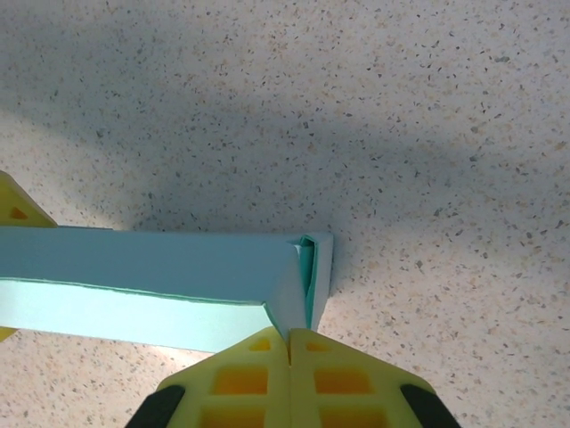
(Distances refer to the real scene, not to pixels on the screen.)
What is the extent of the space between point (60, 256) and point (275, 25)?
20.8cm

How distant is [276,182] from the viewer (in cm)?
23.0

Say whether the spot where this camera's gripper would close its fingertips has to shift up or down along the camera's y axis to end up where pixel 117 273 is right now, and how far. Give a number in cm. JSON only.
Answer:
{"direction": "up", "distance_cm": 1.8}

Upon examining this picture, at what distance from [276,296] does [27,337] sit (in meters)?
0.277

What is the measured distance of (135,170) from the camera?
26.2 cm

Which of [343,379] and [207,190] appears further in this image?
[207,190]

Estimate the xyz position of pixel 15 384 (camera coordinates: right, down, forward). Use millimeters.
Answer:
(-210, 129, 268)

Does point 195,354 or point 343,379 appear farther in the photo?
point 195,354

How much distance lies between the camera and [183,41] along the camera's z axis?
0.865 ft

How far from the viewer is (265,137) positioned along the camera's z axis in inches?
9.28

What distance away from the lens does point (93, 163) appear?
273 mm

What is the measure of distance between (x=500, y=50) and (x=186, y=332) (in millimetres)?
226

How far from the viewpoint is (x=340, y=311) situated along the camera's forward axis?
0.686 feet

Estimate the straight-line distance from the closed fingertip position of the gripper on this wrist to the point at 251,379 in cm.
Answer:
2.3

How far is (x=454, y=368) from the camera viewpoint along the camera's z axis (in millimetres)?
189

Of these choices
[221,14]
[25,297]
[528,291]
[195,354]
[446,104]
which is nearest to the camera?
[25,297]

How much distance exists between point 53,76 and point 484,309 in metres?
0.369

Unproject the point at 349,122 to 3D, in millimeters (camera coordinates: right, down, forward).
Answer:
(40, -60, 221)

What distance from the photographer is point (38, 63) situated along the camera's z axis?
303 mm

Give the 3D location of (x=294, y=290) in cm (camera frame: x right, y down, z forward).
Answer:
(0.3, 2.3, 11.0)

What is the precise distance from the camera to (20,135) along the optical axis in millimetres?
299

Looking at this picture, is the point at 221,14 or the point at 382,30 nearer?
the point at 382,30

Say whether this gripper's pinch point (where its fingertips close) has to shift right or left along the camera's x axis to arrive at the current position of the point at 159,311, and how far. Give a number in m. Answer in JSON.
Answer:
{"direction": "left", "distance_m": 0.038}

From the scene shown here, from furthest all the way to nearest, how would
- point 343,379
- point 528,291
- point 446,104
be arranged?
1. point 446,104
2. point 528,291
3. point 343,379

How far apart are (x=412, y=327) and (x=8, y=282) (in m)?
0.187

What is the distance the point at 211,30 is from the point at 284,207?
147 millimetres

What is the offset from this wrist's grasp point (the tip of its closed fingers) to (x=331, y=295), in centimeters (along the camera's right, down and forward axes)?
(2.6, 1.3, 11.9)
